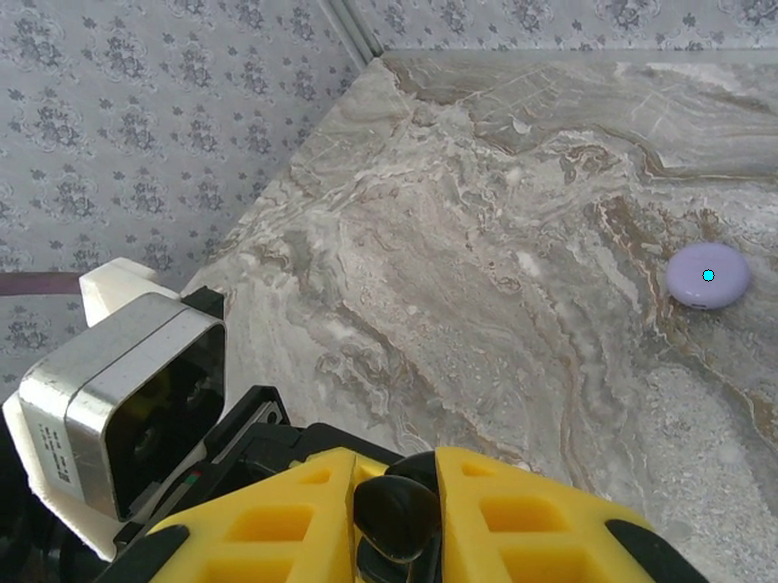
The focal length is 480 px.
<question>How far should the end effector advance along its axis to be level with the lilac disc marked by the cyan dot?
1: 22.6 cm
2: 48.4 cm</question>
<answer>1</answer>
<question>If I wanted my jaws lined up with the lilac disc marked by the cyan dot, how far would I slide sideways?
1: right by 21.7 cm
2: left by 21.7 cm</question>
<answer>1</answer>
